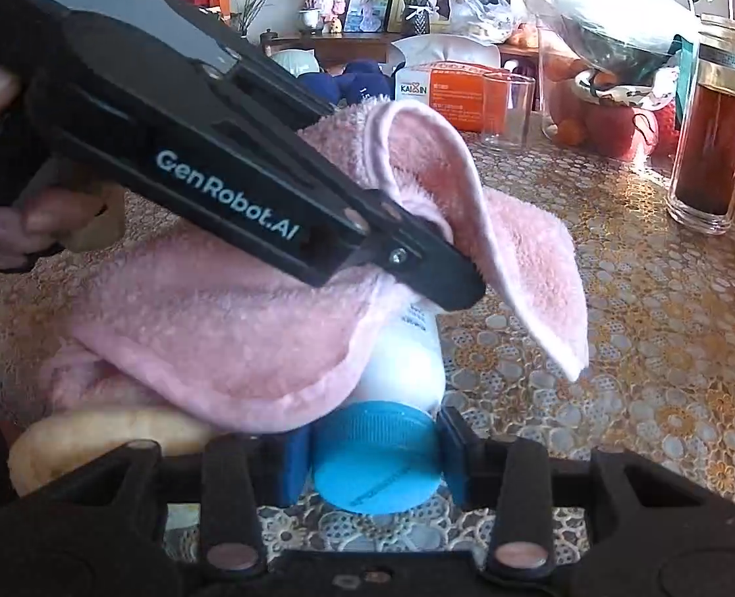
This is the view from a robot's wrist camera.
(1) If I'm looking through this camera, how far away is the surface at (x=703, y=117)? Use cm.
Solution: 30.5 cm.
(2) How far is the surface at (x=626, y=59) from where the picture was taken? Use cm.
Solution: 42.0 cm.
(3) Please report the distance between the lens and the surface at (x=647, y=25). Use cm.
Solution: 38.8 cm.
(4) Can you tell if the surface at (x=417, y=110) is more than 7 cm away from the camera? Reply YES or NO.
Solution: YES.
